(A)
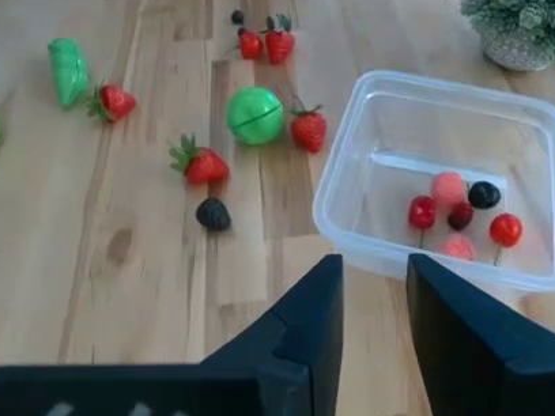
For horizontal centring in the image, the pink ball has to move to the left.
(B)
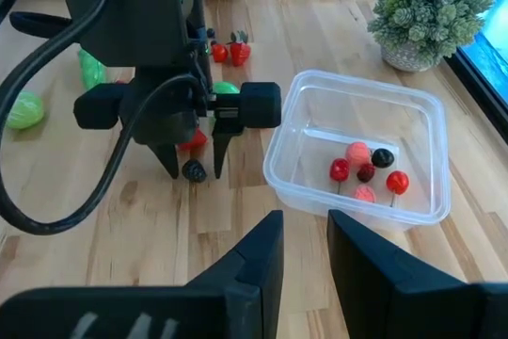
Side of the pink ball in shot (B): right.
